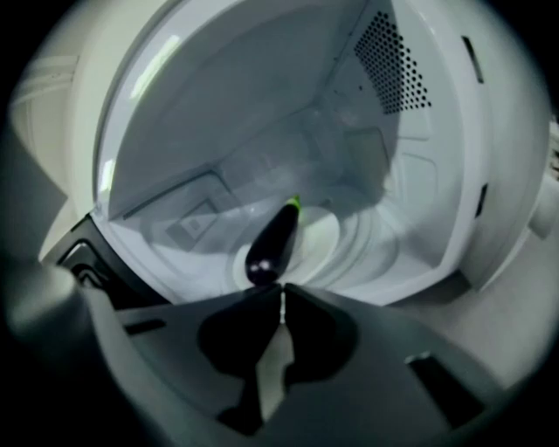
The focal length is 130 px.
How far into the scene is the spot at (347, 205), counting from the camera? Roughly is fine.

18 cm

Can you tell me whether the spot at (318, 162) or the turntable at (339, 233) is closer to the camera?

The turntable at (339, 233)

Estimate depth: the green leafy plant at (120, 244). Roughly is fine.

No green leafy plant visible

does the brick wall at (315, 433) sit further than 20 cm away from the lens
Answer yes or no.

Not visible

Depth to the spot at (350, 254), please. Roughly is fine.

12 cm

